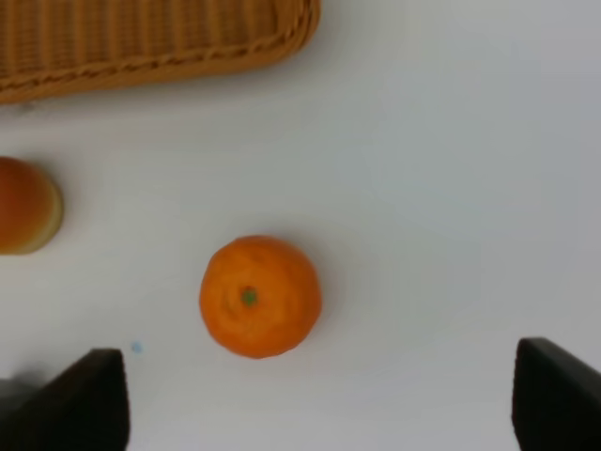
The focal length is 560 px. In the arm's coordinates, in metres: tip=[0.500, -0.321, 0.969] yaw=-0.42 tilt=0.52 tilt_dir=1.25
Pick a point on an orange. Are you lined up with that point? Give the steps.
Orange: pixel (259, 290)
Going straight down, the gripper lands at: (327, 326)
Gap right in the image ≈ -0.037 m
Gap up in the image ≈ 0.022 m
Image right, in the arm's axes = (cos(yaw), sin(yaw)) = (cos(-0.42), sin(-0.42)) = (0.913, -0.408)
Image up, in the arm's axes = (-sin(yaw), cos(yaw)) = (0.408, 0.913)
Move = gap right × image right + gap up × image up = -0.037 × (0.913, -0.408) + 0.022 × (0.408, 0.913) = (-0.025, 0.035) m
Goal = tip + move = (0.500, -0.321) + (-0.025, 0.035) = (0.475, -0.286) m
Distance to move = √((-0.025)² + 0.035²) = 0.043 m
Lined up (within 0.02 m)? 0.043 ≥ 0.02, so no
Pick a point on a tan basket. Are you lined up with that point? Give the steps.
Tan basket: pixel (63, 47)
Going straight down, the gripper lands at: (327, 326)
Gap right in the image ≈ -0.179 m
Gap up in the image ≈ 0.190 m
Image right, in the arm's axes = (cos(yaw), sin(yaw)) = (cos(-0.42), sin(-0.42)) = (0.913, -0.408)
Image up, in the arm's axes = (-sin(yaw), cos(yaw)) = (0.408, 0.913)
Move = gap right × image right + gap up × image up = -0.179 × (0.913, -0.408) + 0.190 × (0.408, 0.913) = (-0.086, 0.247) m
Goal = tip + move = (0.500, -0.321) + (-0.086, 0.247) = (0.414, -0.074) m
Distance to move = √((-0.086)² + 0.247²) = 0.262 m
Lined up (within 0.02 m)? 0.262 ≥ 0.02, so no
